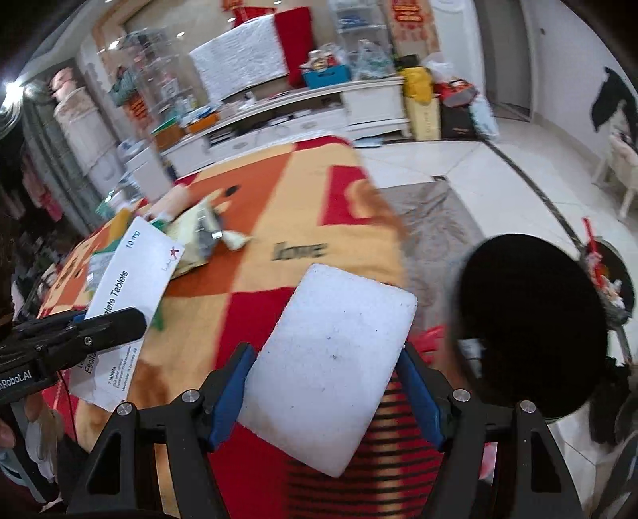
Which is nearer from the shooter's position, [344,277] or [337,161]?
[344,277]

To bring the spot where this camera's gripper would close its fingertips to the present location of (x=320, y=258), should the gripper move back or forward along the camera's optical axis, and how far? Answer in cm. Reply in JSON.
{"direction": "forward", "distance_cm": 10.4}

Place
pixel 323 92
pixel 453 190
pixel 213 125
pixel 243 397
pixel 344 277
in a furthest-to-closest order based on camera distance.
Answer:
1. pixel 213 125
2. pixel 323 92
3. pixel 453 190
4. pixel 344 277
5. pixel 243 397

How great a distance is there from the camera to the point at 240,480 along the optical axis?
124 millimetres

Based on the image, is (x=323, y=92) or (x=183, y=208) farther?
(x=323, y=92)

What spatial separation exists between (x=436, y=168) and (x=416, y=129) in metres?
0.477

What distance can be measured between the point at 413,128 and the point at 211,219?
170.8 cm

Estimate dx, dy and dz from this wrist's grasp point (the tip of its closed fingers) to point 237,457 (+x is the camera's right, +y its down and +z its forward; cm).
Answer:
(-6.0, 8.7, 0.6)

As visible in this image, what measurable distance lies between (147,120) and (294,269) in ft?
8.608

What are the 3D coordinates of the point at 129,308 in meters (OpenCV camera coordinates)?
(-0.111, 0.014, 0.110)

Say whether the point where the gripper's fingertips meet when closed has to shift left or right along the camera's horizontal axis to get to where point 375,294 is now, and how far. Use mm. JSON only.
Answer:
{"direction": "right", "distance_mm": 22}

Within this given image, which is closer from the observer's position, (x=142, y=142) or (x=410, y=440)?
(x=410, y=440)

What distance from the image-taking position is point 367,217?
10.22 inches

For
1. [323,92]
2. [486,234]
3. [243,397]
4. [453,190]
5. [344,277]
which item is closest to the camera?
[243,397]

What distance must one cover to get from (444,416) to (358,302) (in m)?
0.058

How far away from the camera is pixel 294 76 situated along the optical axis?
4.518ft

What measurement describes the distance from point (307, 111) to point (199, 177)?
4.628ft

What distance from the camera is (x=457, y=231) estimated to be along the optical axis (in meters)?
0.856

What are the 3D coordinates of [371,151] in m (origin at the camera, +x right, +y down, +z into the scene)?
(0.334, -0.869, 1.439)

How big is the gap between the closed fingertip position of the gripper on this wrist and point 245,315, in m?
0.109

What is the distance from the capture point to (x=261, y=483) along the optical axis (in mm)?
121

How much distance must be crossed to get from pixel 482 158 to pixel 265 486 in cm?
176.8

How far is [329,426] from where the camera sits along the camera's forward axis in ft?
0.263

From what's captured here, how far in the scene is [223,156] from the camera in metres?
1.664

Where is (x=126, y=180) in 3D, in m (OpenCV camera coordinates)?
(-1.797, -0.950, 1.583)

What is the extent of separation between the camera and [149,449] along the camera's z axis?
0.053m

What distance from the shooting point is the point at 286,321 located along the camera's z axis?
0.105 metres
